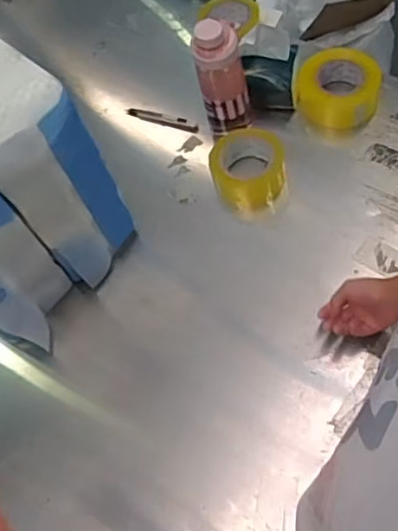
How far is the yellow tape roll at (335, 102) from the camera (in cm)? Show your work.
Edge pixels: (293, 88), (381, 88)
Real size ≈ 15.0 cm
Size in pixels = 381 - 293 = 88 px
Focal length ≈ 590 px
Distance = focal length × real size / size in pixels = 590 × 15.0 / 88 = 100.6 cm
